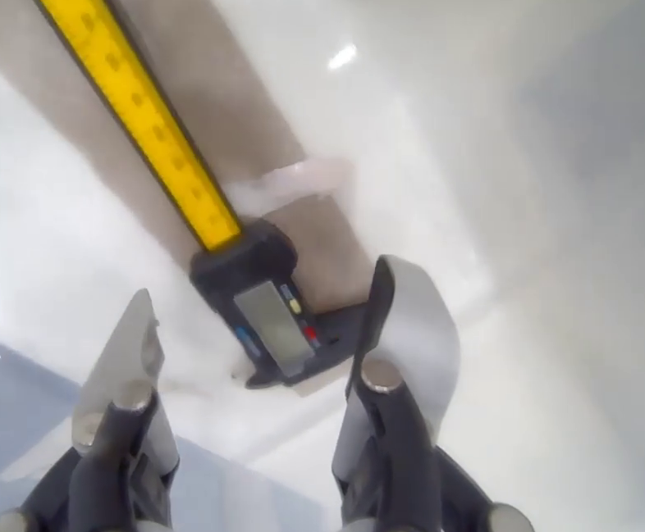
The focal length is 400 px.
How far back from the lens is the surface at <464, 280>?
17.6 cm

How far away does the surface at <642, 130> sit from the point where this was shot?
16.0 cm

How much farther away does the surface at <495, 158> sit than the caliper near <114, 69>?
5.0 cm

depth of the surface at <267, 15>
11.2 cm

